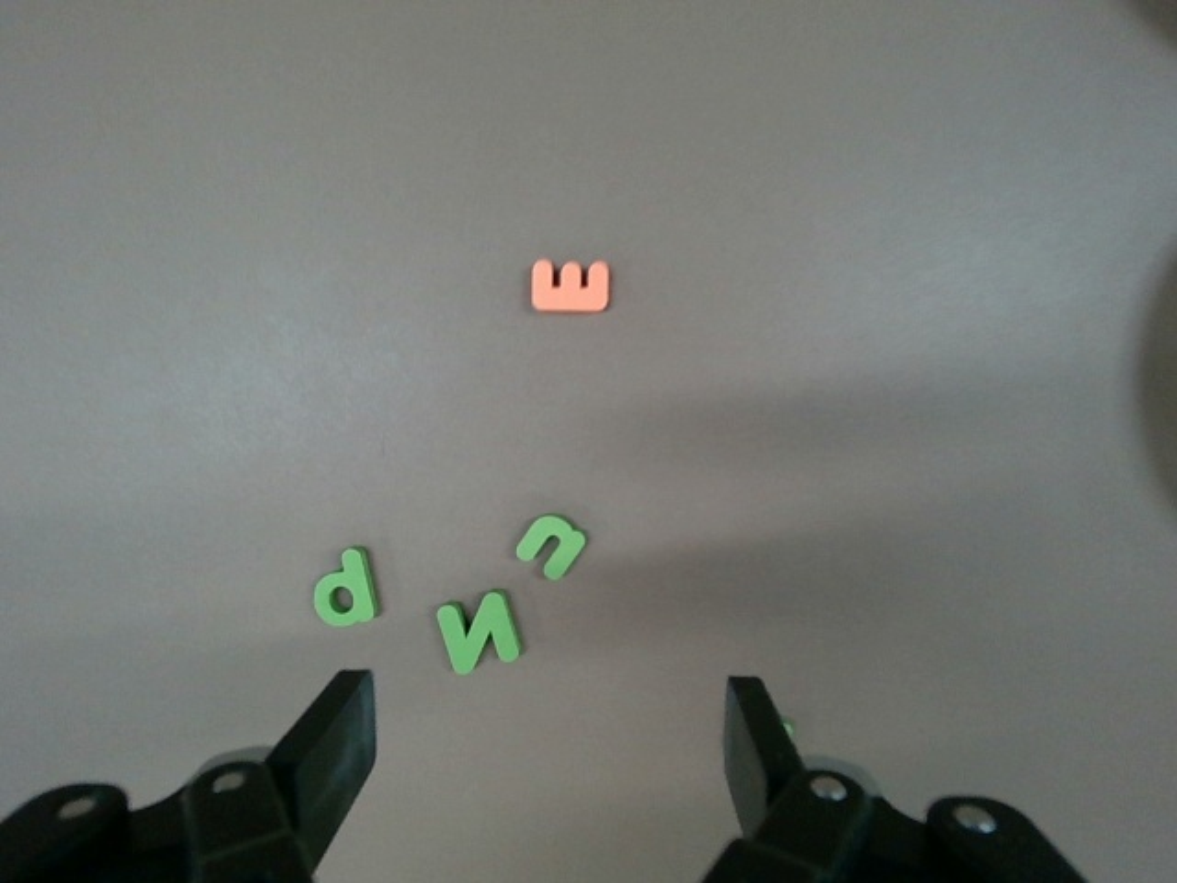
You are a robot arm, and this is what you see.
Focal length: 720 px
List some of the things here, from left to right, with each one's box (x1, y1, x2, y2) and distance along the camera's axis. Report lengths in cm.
green letter: [314, 546, 379, 627]; 30.6 cm
green letter: [436, 591, 520, 675]; 30.9 cm
green letter: [517, 515, 587, 581]; 30.7 cm
orange letter: [531, 259, 611, 313]; 29.9 cm

